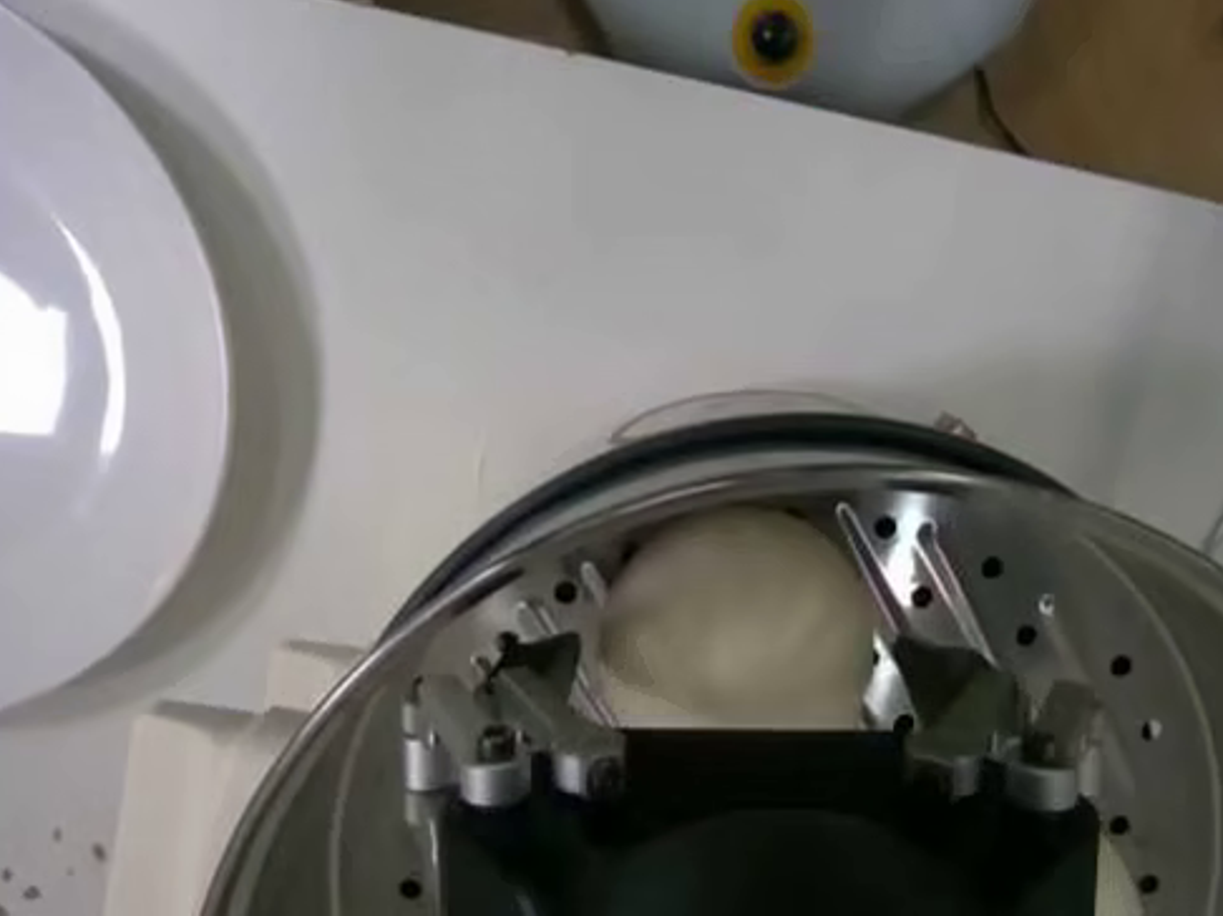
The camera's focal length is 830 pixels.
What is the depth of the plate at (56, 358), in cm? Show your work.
Actual size ~ 26.8 cm
Opposite edges: (57, 49), (57, 683)
Size in the image = 683 - 49 = 634 px
Depth = focal length * actual size / size in the image = 830 * 26.8 / 634 = 35.1 cm
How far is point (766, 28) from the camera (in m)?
0.828
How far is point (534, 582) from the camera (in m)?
0.262
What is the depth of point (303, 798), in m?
0.213
